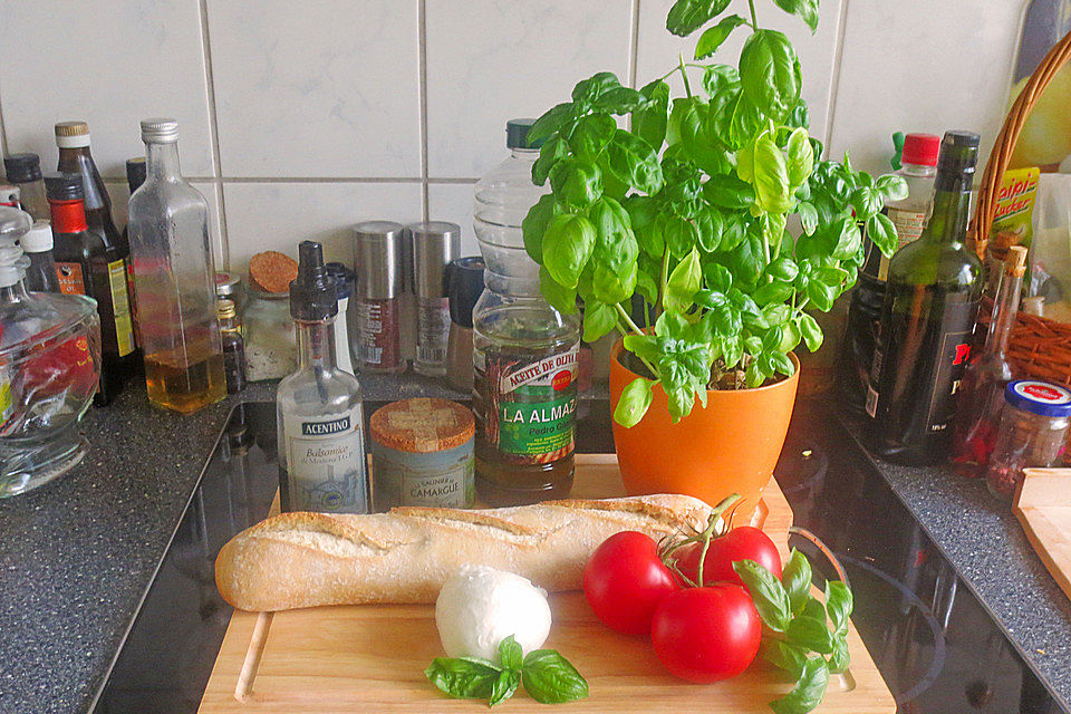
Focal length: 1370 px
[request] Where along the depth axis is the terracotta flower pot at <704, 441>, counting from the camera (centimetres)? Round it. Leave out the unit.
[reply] 100
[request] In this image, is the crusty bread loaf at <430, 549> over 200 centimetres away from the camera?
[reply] No
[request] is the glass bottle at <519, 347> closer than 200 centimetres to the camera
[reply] Yes
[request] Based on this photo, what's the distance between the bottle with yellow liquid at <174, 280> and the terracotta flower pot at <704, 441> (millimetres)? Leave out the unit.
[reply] 495
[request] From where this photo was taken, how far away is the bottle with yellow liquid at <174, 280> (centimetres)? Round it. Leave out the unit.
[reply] 119
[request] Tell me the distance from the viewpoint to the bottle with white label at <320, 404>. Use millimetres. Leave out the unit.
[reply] 1001
